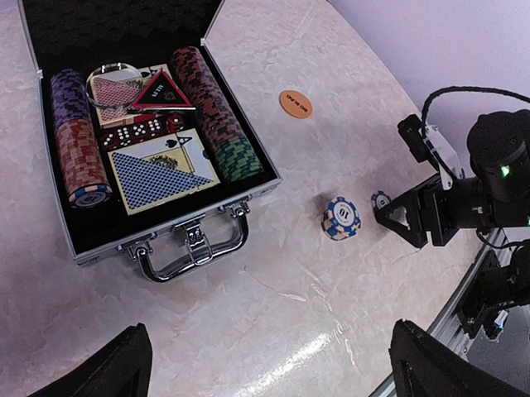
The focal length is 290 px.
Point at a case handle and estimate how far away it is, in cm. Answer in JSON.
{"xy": [201, 252], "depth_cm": 24.6}
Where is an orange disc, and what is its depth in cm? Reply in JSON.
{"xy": [295, 102], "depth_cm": 38.5}
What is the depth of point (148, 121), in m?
0.269
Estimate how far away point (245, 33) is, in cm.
41.6
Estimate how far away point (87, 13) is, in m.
0.202
